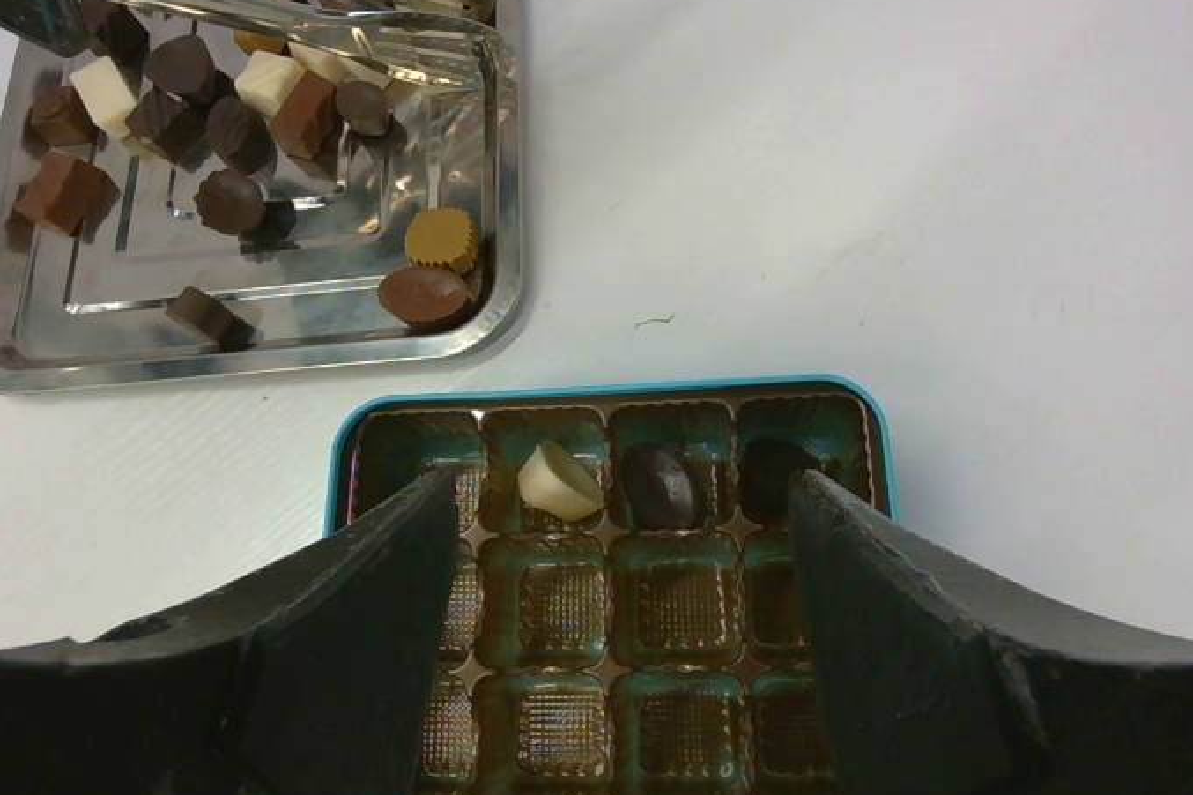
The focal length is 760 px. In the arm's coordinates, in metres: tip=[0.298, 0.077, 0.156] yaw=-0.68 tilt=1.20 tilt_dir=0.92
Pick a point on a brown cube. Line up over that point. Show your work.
Brown cube: at (69, 185)
Spot straight below the gripper: (650, 559)
Error right in the picture ≈ -0.269 m
Error up in the picture ≈ 0.174 m
Picture right, in the arm's axes = (cos(yaw), sin(yaw)) = (cos(-0.68), sin(-0.68)) = (0.778, -0.629)
Picture up, in the arm's axes = (-sin(yaw), cos(yaw)) = (0.629, 0.778)
Move = error right × picture right + error up × picture up = -0.269 × (0.778, -0.629) + 0.174 × (0.629, 0.778) = (-0.100, 0.305) m
Goal = tip + move = (0.298, 0.077) + (-0.100, 0.305) = (0.198, 0.382) m
Distance to move = √((-0.100)² + 0.305²) = 0.321 m
Lined up to begin with (within 0.02 m)? 0.321 ≥ 0.02, so no
